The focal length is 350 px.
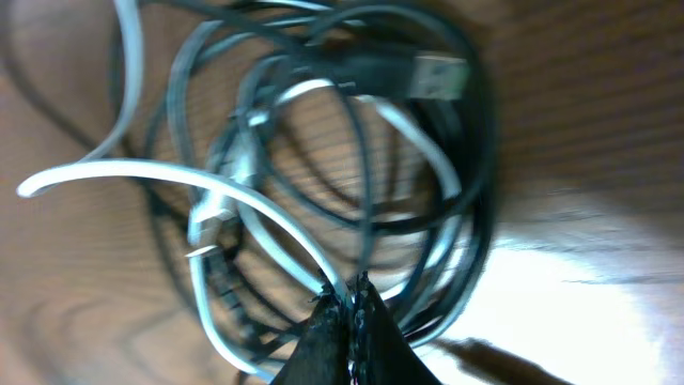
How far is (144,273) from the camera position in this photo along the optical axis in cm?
22.3

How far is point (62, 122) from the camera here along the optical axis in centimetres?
22.7

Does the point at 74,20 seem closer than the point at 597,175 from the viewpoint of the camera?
No

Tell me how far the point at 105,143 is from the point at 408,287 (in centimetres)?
19.7

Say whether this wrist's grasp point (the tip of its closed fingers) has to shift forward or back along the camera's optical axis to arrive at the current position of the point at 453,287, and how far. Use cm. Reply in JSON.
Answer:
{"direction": "forward", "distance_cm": 2.3}

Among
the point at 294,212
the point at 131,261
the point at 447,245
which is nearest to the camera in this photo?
the point at 447,245

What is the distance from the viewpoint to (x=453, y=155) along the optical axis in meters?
0.107

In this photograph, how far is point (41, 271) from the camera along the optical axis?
313mm

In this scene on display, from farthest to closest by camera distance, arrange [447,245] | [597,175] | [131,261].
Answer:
[131,261] → [447,245] → [597,175]

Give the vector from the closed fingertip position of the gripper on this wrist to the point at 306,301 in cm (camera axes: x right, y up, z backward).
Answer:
(-1.5, -1.5, -6.2)

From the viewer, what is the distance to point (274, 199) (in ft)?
0.488

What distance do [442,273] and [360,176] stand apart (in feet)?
0.145

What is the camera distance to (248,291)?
17.1 centimetres

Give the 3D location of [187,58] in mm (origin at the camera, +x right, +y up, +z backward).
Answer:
(-69, 60, -157)

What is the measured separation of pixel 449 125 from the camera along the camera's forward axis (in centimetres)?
10.6

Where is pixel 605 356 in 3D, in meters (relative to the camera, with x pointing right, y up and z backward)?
(0.080, -0.050, -0.103)

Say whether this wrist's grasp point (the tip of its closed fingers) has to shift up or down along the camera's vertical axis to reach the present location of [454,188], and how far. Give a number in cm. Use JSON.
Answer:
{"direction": "up", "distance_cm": 3.6}

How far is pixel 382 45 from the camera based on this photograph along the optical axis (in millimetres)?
102

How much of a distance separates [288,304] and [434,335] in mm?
71

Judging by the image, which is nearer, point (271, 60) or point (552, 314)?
point (552, 314)

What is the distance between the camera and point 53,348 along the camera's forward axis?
0.348m

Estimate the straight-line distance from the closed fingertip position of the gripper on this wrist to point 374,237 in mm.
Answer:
41

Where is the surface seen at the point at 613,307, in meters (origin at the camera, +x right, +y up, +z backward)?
(0.079, -0.033, -0.098)

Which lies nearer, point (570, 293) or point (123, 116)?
point (570, 293)

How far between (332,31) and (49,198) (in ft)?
0.904

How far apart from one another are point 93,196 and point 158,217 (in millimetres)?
70

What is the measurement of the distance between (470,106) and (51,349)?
1.501 ft
